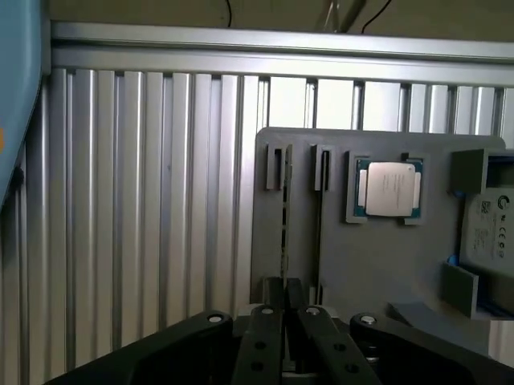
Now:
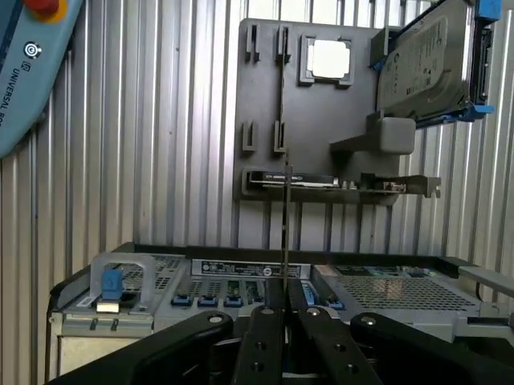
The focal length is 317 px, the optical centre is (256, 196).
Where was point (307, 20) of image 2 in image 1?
[355, 121]
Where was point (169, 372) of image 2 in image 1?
on the gripper
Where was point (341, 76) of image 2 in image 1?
[408, 214]
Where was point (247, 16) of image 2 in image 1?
[269, 120]
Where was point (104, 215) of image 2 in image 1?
out of view
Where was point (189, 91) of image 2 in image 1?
[185, 228]
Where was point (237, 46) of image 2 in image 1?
[253, 164]
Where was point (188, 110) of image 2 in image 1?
[184, 254]
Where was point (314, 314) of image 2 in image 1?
on the gripper
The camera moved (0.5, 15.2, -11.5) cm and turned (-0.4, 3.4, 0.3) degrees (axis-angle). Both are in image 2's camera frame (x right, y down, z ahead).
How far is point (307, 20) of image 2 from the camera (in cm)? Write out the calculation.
Match in image 1: (355, 121)
Lens distortion: small
Corrected for the turn = (355, 121) rotated by (0.4, -3.4, -0.3) degrees = (334, 119)
Parallax in y = 119 - 20 = 99 px
Pixels from centre = 119 - 196 = -77 px
Depth = (focal length * move down - pixels from centre * move ahead) / parallax = (317 * 15.2 - (-77) * (-11.5)) / 99 = (4818.4 - 885.5) / 99 = 3932.9 / 99 = 39.7 cm
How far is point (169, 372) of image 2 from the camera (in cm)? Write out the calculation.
Match in image 1: it moves with the camera, so can't triangulate
Depth by eye ≈ 8.7 cm
